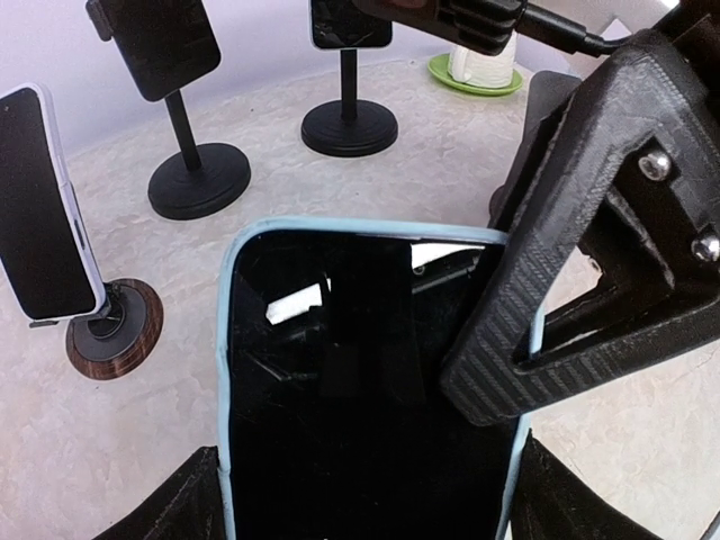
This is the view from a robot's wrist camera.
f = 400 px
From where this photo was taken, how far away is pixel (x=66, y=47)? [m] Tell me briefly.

The z-distance from the camera to pixel (x=66, y=47) is 0.364 m.

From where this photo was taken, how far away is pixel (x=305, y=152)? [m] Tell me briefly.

The z-distance from the camera to pixel (x=305, y=152) is 0.422 m.

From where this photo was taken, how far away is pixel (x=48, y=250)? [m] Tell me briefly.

The z-distance from the camera to pixel (x=48, y=250) is 0.191 m.

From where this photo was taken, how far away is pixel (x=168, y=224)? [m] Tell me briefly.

The z-distance from the camera to pixel (x=168, y=224) is 0.353 m.

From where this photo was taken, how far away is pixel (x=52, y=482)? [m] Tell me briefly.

The z-distance from the camera to pixel (x=52, y=482) is 0.195 m.

